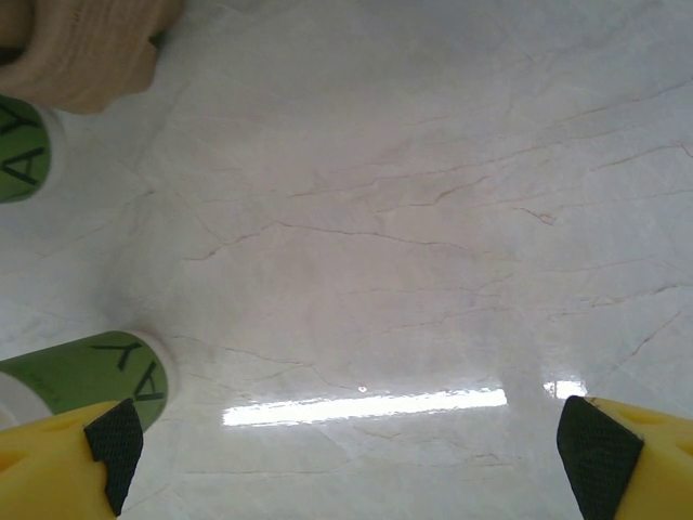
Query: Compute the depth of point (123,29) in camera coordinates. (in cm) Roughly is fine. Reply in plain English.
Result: Along the camera's viewing axis, point (123,29) is 18 centimetres out.
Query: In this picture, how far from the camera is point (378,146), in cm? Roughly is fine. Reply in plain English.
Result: The depth of point (378,146) is 22 centimetres.
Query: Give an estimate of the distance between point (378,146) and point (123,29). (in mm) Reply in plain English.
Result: A string stretched from point (378,146) to point (123,29) would measure 128 millimetres.
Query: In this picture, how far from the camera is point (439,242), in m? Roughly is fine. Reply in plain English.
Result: From the lens, point (439,242) is about 0.22 metres away.
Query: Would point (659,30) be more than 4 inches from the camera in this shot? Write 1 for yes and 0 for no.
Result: 1
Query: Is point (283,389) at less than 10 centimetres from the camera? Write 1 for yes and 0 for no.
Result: 0
